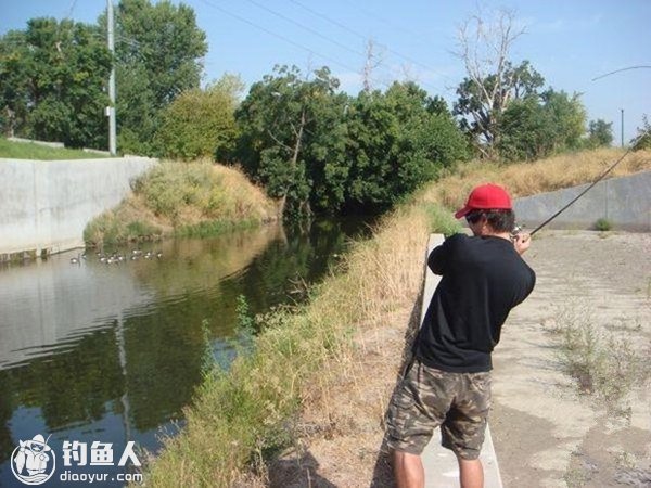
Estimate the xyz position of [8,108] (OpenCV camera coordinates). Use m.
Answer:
(-17.71, -7.54, 38.94)

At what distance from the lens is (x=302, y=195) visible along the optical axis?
38062mm

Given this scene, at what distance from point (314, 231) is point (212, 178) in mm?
5619

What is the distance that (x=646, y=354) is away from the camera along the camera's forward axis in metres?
6.52

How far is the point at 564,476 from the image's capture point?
428 centimetres

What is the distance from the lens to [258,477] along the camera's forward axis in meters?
5.10

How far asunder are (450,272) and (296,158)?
34.9 m

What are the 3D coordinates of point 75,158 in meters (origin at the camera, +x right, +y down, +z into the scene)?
(-9.98, -3.40, 27.84)

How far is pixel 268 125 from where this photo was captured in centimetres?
3738

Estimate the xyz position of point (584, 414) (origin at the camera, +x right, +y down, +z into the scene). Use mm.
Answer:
(1937, 1279, 5223)

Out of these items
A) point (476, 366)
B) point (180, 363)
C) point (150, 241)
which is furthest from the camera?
point (150, 241)

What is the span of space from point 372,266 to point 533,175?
12905 millimetres

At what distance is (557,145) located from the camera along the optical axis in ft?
105

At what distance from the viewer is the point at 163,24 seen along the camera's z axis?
5806 cm

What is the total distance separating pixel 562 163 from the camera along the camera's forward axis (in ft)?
74.5

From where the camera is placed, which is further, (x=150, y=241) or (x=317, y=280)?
(x=150, y=241)

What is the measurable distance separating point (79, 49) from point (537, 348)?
32.3 m

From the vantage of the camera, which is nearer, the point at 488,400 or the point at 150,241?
the point at 488,400

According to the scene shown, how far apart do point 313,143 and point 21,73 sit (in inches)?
594

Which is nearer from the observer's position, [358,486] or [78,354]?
[358,486]

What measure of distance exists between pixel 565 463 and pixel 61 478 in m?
4.80

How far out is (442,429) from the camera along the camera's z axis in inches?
145

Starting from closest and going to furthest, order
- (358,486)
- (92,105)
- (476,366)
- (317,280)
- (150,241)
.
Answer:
(476,366)
(358,486)
(317,280)
(150,241)
(92,105)
